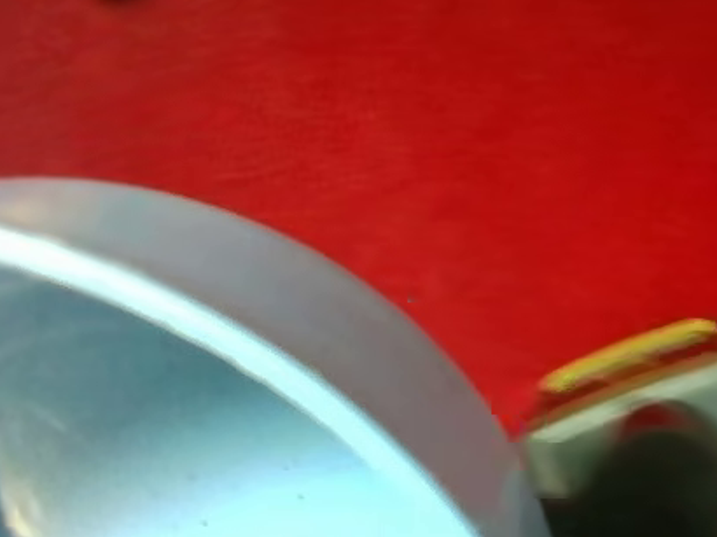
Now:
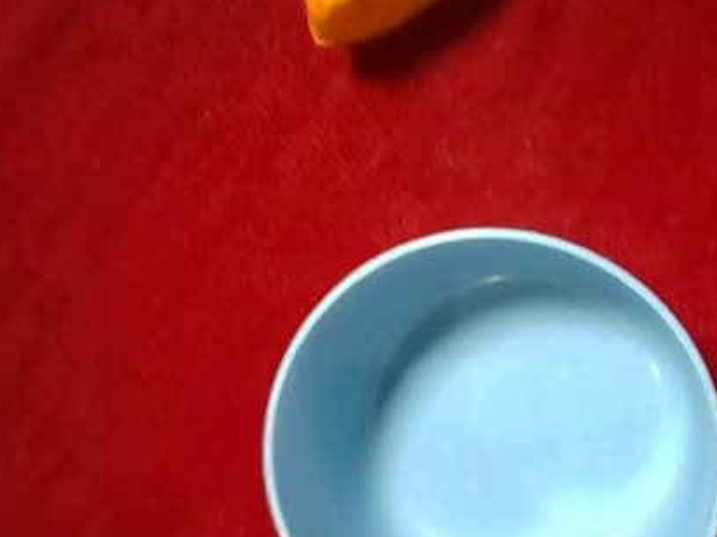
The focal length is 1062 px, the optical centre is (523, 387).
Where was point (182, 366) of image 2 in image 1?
hidden
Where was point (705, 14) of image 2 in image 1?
out of view
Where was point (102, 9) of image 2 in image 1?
out of view
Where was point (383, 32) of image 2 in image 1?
out of view
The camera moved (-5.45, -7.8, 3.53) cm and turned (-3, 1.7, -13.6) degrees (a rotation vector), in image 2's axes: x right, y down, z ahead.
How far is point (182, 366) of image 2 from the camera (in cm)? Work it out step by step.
In image 1: hidden, so can't triangulate
Depth by eye ≈ 31.5 cm
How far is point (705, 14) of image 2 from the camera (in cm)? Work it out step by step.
In image 1: out of view, so can't triangulate
Depth by eye ≈ 28.3 cm
